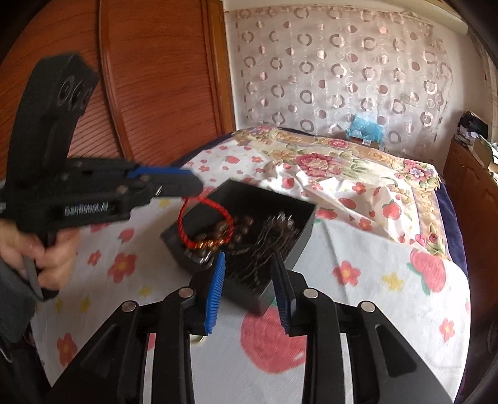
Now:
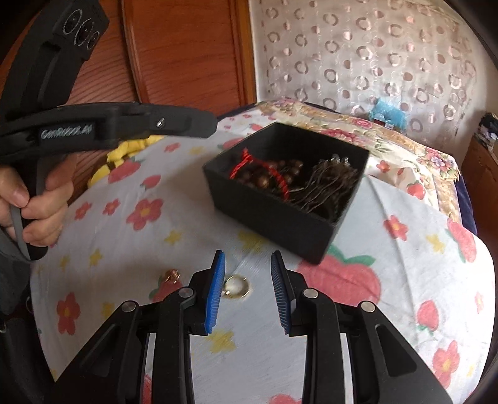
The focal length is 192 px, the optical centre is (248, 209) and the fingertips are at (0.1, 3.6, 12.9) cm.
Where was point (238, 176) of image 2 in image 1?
[192, 239]
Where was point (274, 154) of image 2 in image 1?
[230, 207]
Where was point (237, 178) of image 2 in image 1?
[191, 241]
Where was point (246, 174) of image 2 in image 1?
[201, 236]
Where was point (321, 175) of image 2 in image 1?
[267, 233]
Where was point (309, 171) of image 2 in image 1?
[262, 224]
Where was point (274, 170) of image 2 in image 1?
[228, 225]
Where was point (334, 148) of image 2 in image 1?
[281, 203]
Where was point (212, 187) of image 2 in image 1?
[170, 251]
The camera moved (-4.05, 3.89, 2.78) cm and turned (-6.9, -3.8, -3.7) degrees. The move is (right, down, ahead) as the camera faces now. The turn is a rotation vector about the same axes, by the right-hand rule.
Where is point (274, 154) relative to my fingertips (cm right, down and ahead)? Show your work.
Same point in image 1: (230, 207)
Lens distortion: small
Corrected for the turn = (230, 207) rotated by (6.9, 3.8, 3.7) degrees = (244, 183)
Disparity in x = 244 - 274 = -30 px
Pixels from centre = 244 - 248 = -4 px
Depth = (focal length · move right - pixels from centre · move ahead) / disparity = (192 · (-4.05) - (-4) · 2.78) / (-30) = (-777.6 - (-11.12)) / (-30) = -766.48 / (-30) = 25.5 cm
Right of the camera ≈ 3.6 cm
Down from the camera ≈ -7.5 cm
From the fingertips = (right, down, depth) - fingertips = (3.6, -7.5, 25.5) - (0.1, 3.6, 12.9) = (3.5, -11.1, 12.6) cm
Would closing now pinch that exact spot? no
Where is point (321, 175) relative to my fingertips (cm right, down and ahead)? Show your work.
Same point in image 1: (267, 233)
Lens distortion: too large to triangulate
Depth ≈ 18.9 cm
Right of the camera ≈ 7.7 cm
Down from the camera ≈ -3.5 cm
From the fingertips = (right, down, depth) - fingertips = (7.7, -3.5, 18.9) - (0.1, 3.6, 12.9) = (7.6, -7.1, 6.0) cm
Would closing now pinch that exact spot? no
